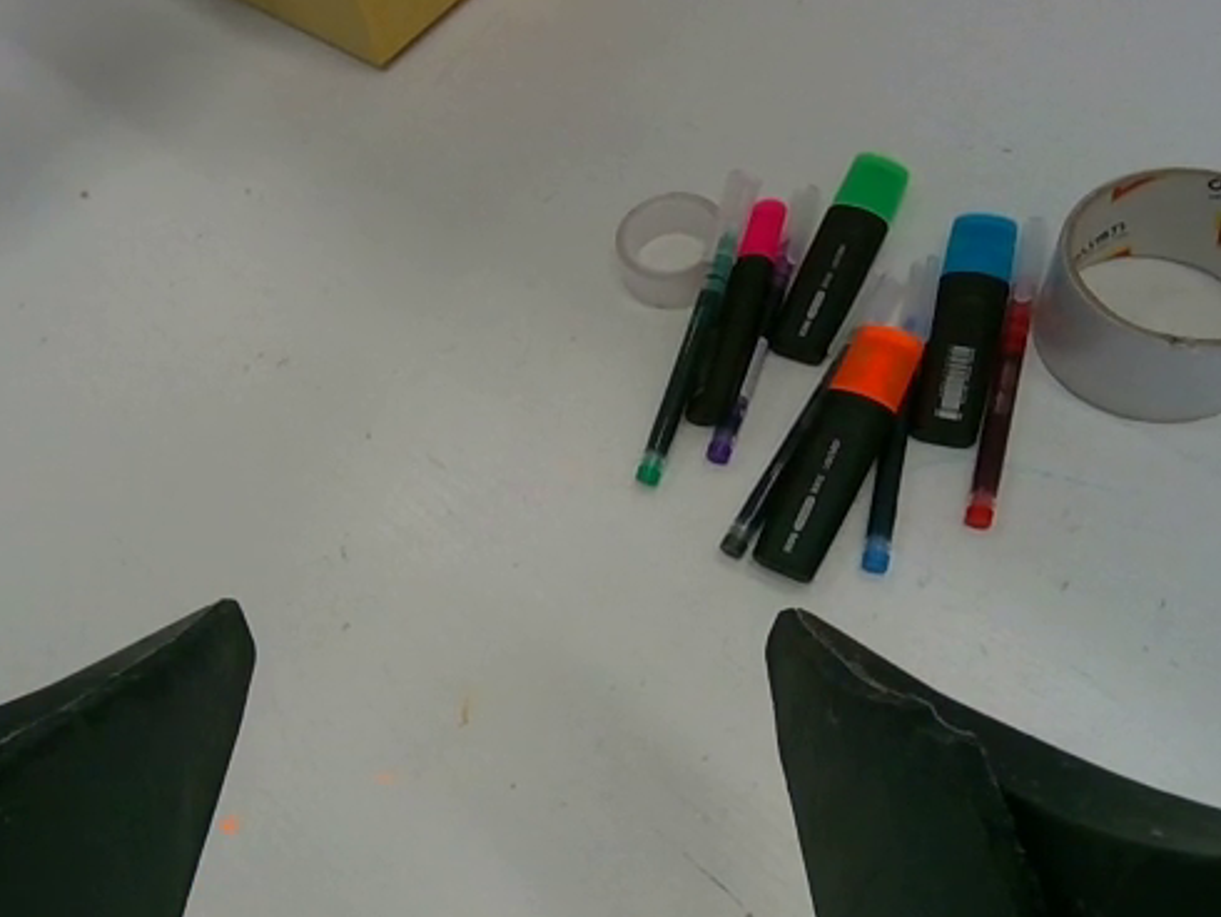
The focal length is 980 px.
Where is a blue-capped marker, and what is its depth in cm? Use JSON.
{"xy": [978, 267], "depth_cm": 38.7}
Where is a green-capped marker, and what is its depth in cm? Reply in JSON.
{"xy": [855, 225], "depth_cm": 41.1}
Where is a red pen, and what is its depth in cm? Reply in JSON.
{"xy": [1032, 245], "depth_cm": 39.9}
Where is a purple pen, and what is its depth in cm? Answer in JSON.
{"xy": [806, 208], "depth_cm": 43.5}
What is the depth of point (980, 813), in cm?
7.9
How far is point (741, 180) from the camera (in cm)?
42.3
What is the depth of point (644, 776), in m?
0.338
